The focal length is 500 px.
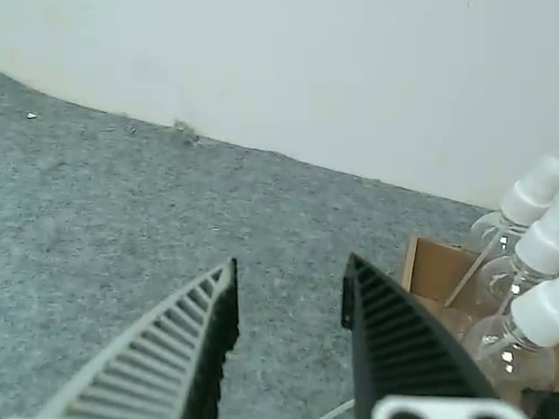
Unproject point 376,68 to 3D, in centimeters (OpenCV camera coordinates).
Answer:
(9.3, -13.4, 46.8)

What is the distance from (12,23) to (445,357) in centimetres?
61.7

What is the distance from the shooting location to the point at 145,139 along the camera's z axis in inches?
17.50

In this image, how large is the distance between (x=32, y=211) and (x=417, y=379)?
0.34 metres

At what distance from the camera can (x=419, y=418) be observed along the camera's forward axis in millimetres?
75

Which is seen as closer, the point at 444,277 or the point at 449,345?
the point at 449,345

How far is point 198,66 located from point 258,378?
1.150 feet

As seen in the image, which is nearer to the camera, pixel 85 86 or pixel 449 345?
pixel 449 345

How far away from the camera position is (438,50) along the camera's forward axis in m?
0.44

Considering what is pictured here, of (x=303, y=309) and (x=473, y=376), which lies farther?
(x=303, y=309)

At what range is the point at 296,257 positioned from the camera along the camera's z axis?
0.36 meters

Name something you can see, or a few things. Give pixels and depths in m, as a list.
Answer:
- white wall (292,35): 0.472 m

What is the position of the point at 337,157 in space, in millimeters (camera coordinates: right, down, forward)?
(62, -56, 531)

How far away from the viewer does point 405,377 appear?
0.288 ft

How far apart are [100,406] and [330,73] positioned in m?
0.44

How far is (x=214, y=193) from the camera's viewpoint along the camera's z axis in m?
0.40

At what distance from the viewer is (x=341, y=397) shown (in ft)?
0.92

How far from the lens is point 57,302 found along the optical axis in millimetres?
302
